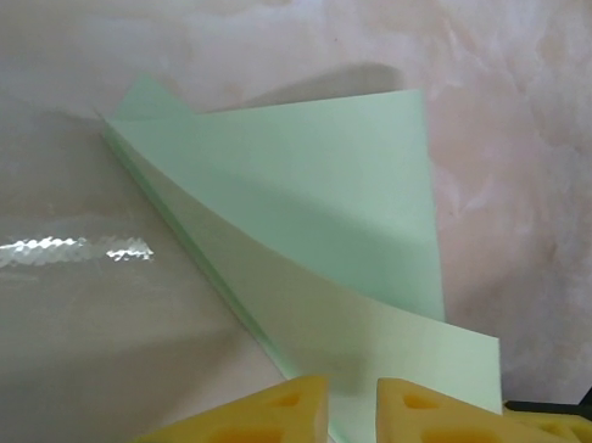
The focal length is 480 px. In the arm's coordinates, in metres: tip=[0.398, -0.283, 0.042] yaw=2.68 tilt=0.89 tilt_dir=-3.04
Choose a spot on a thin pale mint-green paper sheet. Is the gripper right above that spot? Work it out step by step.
Thin pale mint-green paper sheet: at (316, 326)
Where the gripper would land: (280, 371)
Gap right in the image ≈ 0.009 m
Gap up in the image ≈ 0.009 m
Image right, in the arm's axes = (cos(yaw), sin(yaw)) = (cos(2.68), sin(2.68)) = (-0.895, 0.445)
Image up, in the arm's axes = (-sin(yaw), cos(yaw)) = (-0.445, -0.895)
Move = gap right · image right + gap up · image up = 0.009 · (-0.895, 0.445) + 0.009 · (-0.445, -0.895) = (-0.012, -0.004) m
Target = tip + move = (0.398, -0.283) + (-0.012, -0.004) = (0.386, -0.287) m
Distance to move = √((-0.012)² + (-0.004)²) = 0.013 m
Lined up (within 0.02 m)? 0.013 < 0.02, so yes
